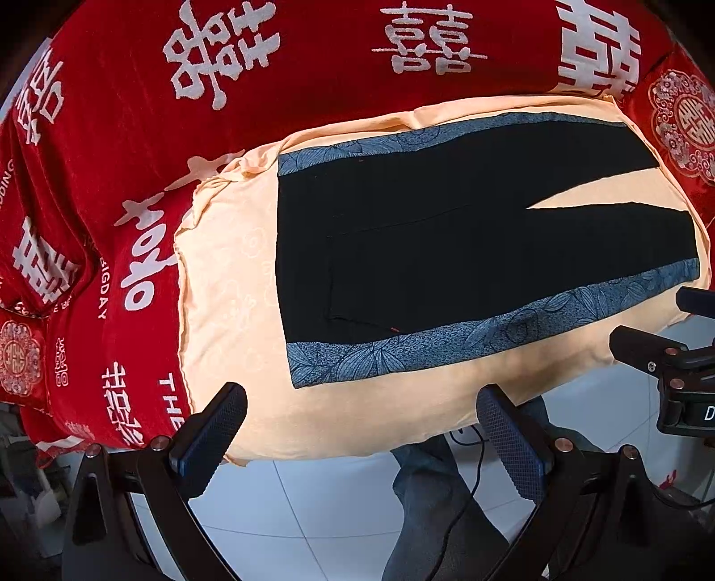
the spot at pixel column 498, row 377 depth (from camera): 314 mm
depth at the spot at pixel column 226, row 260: 401 mm
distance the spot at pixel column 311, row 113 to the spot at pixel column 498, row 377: 518 mm
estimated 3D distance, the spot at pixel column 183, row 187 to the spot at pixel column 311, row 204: 325 mm
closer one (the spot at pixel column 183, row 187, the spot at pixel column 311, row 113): The spot at pixel column 311, row 113
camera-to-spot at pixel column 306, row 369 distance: 317 mm
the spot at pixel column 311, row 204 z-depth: 387 mm
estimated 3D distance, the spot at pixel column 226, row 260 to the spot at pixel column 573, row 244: 536 mm
